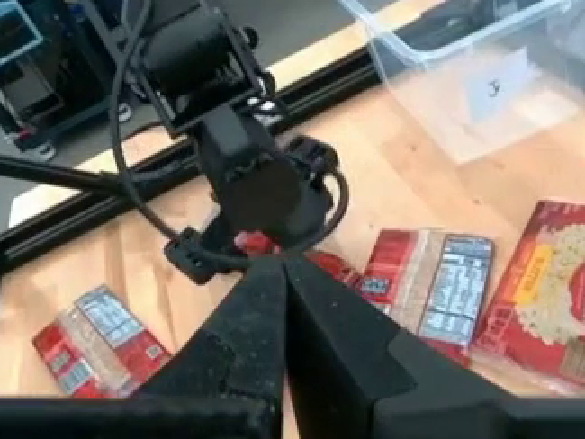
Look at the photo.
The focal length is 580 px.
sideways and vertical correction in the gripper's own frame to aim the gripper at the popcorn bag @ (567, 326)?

Right: 238 millimetres and down: 189 millimetres

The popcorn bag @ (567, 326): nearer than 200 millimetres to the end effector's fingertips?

No

